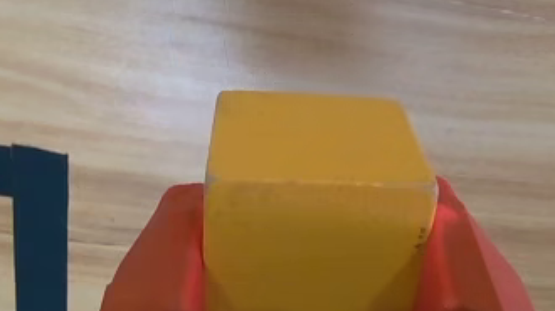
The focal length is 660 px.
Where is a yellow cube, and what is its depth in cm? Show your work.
Location: (318, 180)
Edge pixels: (203, 222), (428, 232)
Span in pixels = sqrt((428 - 203)**2 + (232 - 222)**2) = 225 px
Actual span ~ 4.0 cm
Distance from the camera = focal length * actual span / span in pixels = 660 * 4.0 / 225 = 11.7 cm
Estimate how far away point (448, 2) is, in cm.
20.5
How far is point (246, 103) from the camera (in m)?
0.14
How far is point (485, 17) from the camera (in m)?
0.21
